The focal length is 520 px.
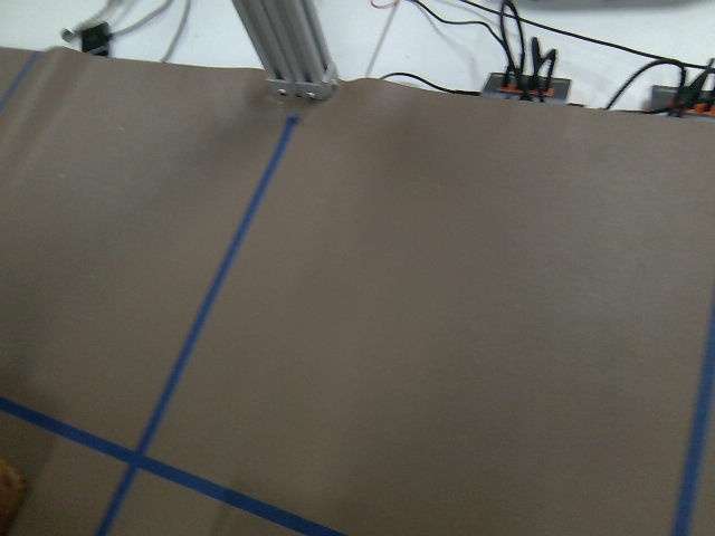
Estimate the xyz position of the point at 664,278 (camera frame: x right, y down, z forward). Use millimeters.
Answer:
(233, 9, 391)

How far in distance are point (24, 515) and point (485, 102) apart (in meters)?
0.54

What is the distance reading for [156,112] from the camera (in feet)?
1.90

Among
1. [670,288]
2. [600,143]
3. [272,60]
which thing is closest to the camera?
[670,288]

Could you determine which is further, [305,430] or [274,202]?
[274,202]

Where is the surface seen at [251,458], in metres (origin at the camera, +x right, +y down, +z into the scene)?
(-0.083, 0.151, 0.403)

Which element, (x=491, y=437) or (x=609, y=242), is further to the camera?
(x=609, y=242)

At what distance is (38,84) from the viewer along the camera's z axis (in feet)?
2.11

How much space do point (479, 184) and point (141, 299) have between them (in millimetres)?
329

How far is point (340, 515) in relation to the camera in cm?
37.4

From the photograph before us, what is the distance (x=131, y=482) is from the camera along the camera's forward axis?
1.359ft

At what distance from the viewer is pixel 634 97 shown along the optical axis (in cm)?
53.6

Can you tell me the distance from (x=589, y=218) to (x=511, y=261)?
0.07 m

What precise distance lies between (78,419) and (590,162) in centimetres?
49.5

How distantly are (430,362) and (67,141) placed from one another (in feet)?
1.59

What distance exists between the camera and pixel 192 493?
0.40 m

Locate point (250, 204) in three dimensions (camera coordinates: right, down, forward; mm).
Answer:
(-104, -59, 500)

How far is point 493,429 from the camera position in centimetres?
37.5

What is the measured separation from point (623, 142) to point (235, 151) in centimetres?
36.6

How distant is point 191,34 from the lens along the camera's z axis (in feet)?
2.48

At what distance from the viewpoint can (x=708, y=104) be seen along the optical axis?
0.48 meters

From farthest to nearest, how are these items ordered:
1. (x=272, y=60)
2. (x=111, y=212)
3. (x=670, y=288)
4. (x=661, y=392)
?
(x=111, y=212) → (x=272, y=60) → (x=670, y=288) → (x=661, y=392)

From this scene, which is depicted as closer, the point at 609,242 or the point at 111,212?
the point at 609,242
